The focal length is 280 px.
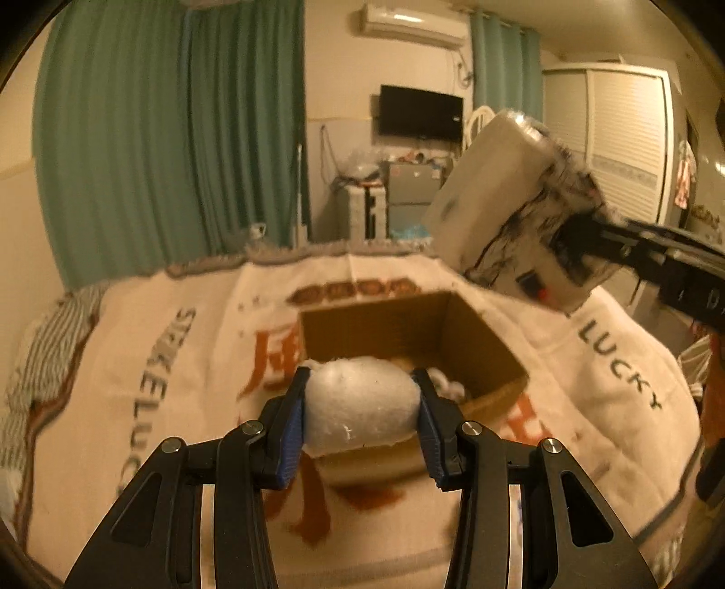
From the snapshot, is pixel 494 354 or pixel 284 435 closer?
pixel 284 435

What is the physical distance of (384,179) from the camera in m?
1.78

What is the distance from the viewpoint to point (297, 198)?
80.96 inches

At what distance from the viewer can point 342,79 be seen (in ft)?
5.27

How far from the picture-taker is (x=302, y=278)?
0.58m

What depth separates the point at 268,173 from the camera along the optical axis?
1.94 metres

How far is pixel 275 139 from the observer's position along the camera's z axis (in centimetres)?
181.0

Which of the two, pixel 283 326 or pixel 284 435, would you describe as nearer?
pixel 284 435

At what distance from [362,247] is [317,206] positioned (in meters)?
1.59

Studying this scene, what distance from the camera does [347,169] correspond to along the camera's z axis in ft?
6.14

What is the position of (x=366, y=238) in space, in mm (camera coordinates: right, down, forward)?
(55, -459, 1903)

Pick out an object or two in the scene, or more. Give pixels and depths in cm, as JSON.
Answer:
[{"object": "bed", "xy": [149, 363], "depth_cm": 32.8}, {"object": "open cardboard box", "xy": [480, 335], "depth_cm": 32.0}, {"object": "white plush ball", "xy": [360, 401], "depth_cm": 9.4}]

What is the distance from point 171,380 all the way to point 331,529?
0.30 metres

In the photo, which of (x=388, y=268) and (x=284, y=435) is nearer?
(x=284, y=435)

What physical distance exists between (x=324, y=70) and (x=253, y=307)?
2052 millimetres

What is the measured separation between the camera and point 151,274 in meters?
0.54

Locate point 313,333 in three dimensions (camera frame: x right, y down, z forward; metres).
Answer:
(-0.058, 0.037, 0.352)

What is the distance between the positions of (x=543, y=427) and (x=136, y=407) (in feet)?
1.79
